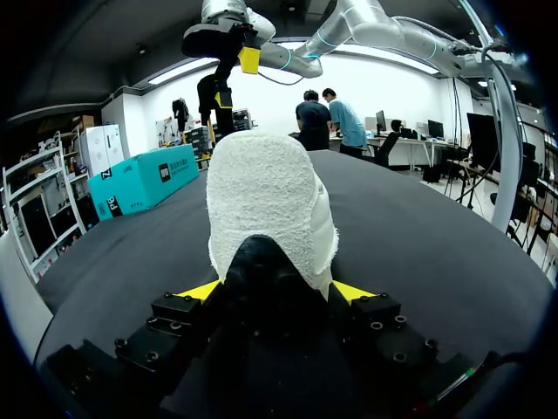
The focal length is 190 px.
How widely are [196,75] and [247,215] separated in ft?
12.72

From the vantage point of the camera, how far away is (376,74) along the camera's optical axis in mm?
2457

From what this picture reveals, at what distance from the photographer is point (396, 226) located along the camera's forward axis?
0.650 feet

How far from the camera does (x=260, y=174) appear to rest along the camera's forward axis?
0.09 metres

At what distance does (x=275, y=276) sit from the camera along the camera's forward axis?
0.276ft

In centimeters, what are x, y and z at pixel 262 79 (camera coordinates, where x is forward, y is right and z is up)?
(260.3, -25.4, 235.1)

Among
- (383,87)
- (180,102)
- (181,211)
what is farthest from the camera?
(383,87)

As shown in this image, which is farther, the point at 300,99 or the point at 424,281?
the point at 300,99

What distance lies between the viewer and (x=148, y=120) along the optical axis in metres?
2.77

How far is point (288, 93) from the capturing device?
8.940ft

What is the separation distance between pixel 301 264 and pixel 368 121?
3.74 metres

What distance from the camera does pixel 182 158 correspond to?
629 mm

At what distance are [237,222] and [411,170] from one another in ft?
14.55

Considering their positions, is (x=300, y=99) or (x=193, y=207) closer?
(x=193, y=207)

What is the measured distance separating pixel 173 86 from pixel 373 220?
404.9 cm

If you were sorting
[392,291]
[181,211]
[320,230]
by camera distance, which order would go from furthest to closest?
1. [181,211]
2. [392,291]
3. [320,230]

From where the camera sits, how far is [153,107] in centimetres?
268.1

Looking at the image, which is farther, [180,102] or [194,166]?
[180,102]

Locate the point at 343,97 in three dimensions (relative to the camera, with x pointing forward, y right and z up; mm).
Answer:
(2730, 1204, 2137)

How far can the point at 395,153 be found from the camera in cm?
311.4

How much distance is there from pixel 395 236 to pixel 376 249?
3.8 cm

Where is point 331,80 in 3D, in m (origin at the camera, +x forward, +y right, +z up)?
(2.600, 0.988, 2.420)

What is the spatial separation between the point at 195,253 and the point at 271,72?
11.335ft
